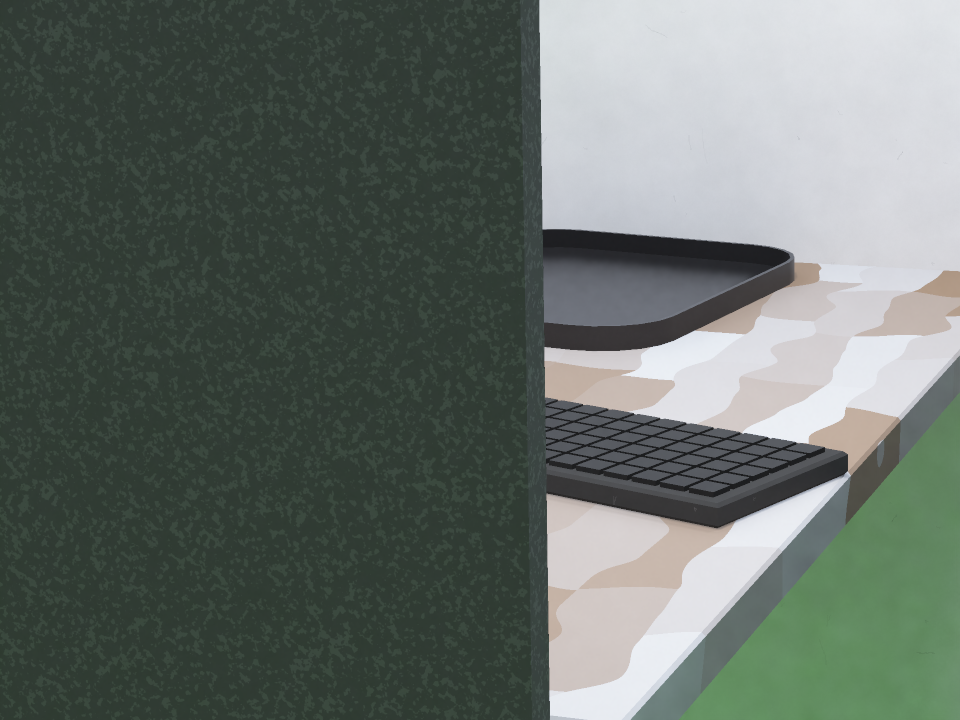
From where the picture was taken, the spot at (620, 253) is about 2.2 meters away.
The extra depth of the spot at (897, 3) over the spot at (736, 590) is 0.7 meters.
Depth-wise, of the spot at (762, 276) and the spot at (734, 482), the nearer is the spot at (734, 482).
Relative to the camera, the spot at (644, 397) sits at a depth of 1.7 meters.
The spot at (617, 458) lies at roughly 1.5 meters from the camera.
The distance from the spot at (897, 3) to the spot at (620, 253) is 0.3 meters.
